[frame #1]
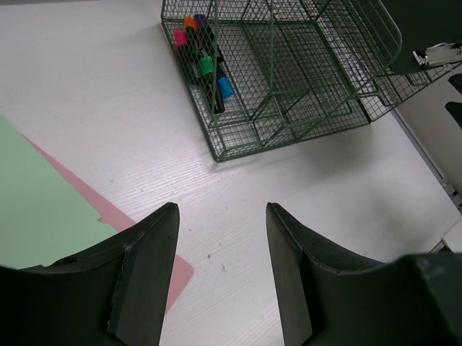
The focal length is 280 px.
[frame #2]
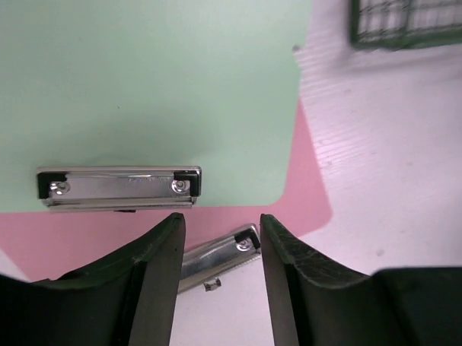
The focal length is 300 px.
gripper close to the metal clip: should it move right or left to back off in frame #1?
left
